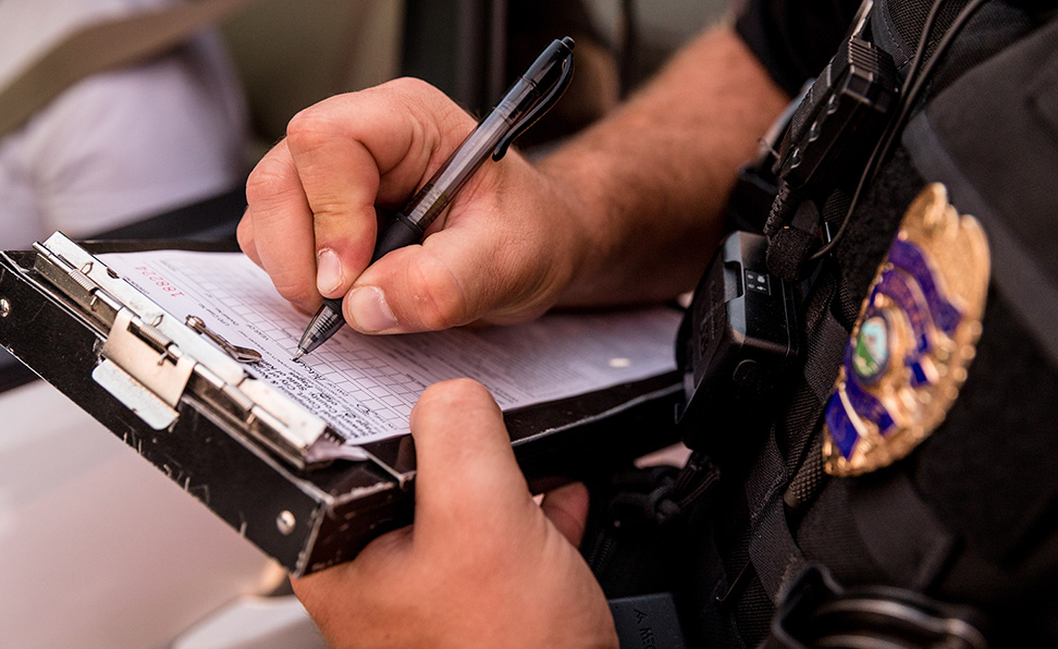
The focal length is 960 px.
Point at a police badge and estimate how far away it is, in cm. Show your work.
Location: (910, 339)
Opposite edges: (856, 474), (958, 215)
Apparent size = sqrt((958 - 856)^2 + (474 - 215)^2) = 278 px
True size ≈ 6.6 cm
Depth = focal length * true size / apparent size = 960 * 6.6 / 278 = 22.8 cm
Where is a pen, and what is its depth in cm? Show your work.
Location: (462, 169)
Opposite edges: (294, 358), (573, 40)
Apparent size = sqrt((573 - 294)^2 + (358 - 40)^2) = 423 px
True size ≈ 14.5 cm
Depth = focal length * true size / apparent size = 960 * 14.5 / 423 = 32.9 cm
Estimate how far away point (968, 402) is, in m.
0.22
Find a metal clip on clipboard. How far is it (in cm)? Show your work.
Location: (181, 364)
Opposite edges: (34, 262), (386, 468)
Apparent size = sqrt((386 - 34)^2 + (468 - 262)^2) = 408 px
True size ≈ 11.3 cm
Depth = focal length * true size / apparent size = 960 * 11.3 / 408 = 26.6 cm
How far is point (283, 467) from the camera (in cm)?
24.9
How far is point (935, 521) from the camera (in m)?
0.23
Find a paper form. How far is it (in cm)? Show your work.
Location: (404, 359)
Opposite edges: (103, 259), (674, 368)
Apparent size = sqrt((674 - 103)^2 + (368 - 259)^2) = 581 px
True size ≈ 20.3 cm
Depth = focal length * true size / apparent size = 960 * 20.3 / 581 = 33.5 cm
